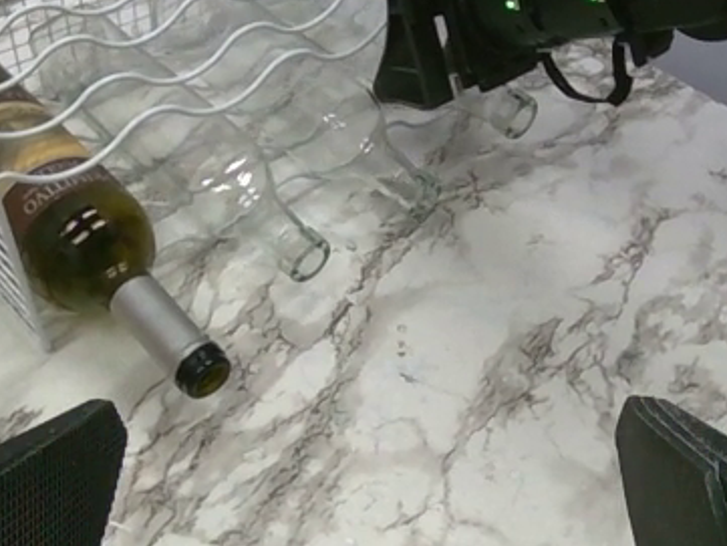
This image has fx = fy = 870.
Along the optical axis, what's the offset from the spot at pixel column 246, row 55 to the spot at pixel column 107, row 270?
Roughly -0.227 m.
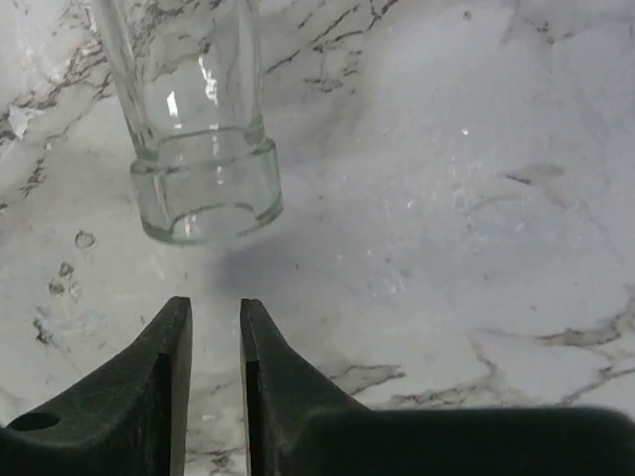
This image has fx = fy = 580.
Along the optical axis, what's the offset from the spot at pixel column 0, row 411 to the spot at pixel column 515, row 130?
Roughly -0.026 m.
